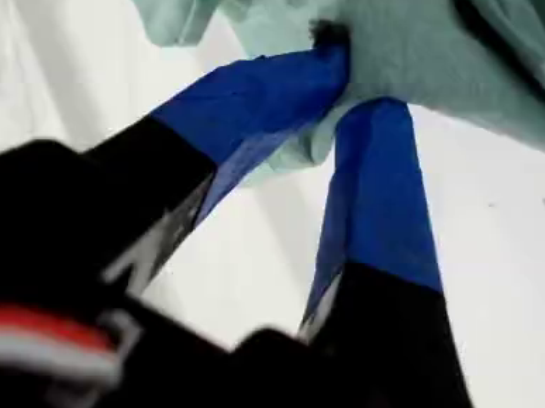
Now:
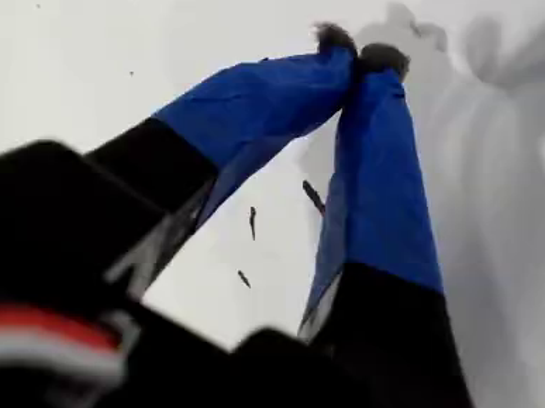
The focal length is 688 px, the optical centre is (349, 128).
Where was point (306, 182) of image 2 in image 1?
out of view
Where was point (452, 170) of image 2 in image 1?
out of view
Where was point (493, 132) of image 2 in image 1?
out of view
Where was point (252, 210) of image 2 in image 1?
out of view
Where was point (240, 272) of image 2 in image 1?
out of view
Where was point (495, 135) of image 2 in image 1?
out of view
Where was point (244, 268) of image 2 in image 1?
out of view
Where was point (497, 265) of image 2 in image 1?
out of view
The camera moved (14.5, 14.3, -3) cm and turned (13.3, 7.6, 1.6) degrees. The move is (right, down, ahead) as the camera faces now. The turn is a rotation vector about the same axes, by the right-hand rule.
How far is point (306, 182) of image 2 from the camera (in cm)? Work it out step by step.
In image 1: out of view, so can't triangulate
Estimated depth ≈ 22.7 cm
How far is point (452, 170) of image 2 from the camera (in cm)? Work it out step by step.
In image 1: out of view, so can't triangulate
Estimated depth ≈ 19.3 cm
